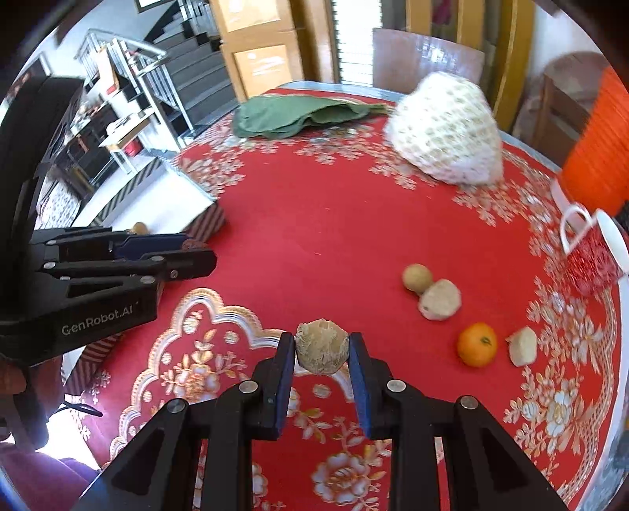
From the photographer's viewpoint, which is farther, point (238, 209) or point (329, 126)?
point (329, 126)

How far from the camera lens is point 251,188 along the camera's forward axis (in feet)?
0.917

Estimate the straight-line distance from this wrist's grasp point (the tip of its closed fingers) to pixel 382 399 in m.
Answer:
0.062

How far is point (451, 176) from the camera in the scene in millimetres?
234

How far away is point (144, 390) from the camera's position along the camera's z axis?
18.3 centimetres

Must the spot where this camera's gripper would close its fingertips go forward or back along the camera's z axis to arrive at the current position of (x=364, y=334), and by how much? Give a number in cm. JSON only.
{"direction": "forward", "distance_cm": 6.0}

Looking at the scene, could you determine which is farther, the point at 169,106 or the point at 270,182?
the point at 169,106

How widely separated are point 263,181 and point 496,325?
1.000 feet

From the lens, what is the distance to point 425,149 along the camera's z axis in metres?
0.226

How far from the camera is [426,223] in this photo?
0.752ft

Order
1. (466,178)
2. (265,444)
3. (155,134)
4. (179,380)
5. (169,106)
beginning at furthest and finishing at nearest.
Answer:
(155,134) → (169,106) → (466,178) → (179,380) → (265,444)

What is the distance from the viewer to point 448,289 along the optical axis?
175 millimetres

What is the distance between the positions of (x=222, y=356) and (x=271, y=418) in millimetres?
148

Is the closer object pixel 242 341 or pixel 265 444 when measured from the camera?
pixel 265 444

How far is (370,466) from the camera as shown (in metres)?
0.142

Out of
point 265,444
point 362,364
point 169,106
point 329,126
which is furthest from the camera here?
point 169,106

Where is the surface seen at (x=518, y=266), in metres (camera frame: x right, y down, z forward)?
(0.220, -0.014, 0.195)

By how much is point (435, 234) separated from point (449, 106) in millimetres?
156

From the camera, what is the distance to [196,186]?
264 millimetres

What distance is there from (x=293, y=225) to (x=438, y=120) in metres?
0.208

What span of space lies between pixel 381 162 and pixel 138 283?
0.960 ft

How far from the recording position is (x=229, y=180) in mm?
294

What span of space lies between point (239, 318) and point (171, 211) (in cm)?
19.8

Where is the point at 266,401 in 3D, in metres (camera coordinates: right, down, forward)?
(-0.016, 0.040, 0.070)

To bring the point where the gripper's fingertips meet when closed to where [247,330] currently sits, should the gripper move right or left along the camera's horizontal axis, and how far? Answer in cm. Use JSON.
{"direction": "left", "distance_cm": 6.1}

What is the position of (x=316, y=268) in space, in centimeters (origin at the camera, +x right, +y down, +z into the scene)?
(0.0, -1.0, 22.1)

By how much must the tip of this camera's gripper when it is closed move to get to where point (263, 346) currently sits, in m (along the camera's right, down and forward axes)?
(-0.045, 0.020, 0.065)
